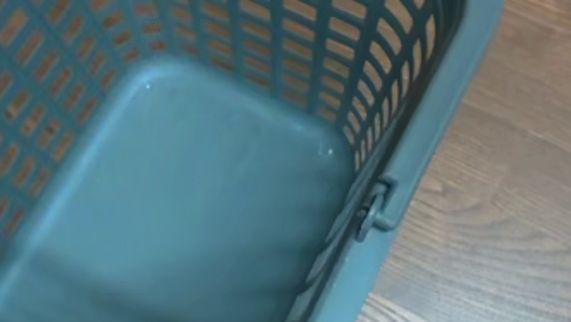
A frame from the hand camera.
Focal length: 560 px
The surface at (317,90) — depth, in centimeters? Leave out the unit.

44.7

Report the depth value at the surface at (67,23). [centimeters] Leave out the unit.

40.9

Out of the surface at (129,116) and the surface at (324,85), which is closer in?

surface at (324,85)

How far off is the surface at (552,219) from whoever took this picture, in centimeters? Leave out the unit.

50.2

